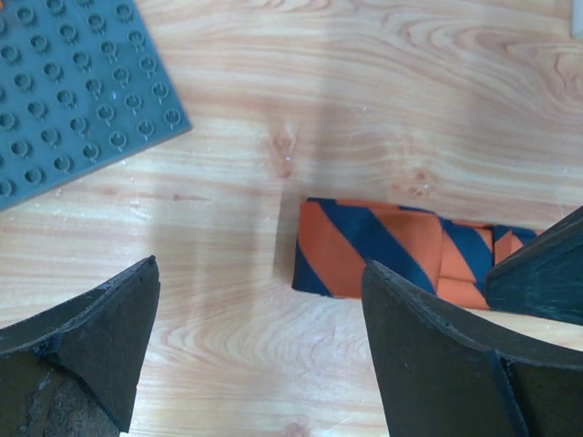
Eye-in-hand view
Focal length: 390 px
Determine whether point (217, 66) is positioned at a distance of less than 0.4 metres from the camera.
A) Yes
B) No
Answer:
A
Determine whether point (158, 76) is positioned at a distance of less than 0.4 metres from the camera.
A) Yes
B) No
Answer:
A
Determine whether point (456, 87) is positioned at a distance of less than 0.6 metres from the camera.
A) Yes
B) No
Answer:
A
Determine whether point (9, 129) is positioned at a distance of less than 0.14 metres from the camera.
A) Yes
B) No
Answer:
B
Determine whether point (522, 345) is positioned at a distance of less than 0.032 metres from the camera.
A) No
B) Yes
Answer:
A
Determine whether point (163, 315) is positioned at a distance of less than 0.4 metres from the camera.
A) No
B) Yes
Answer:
B
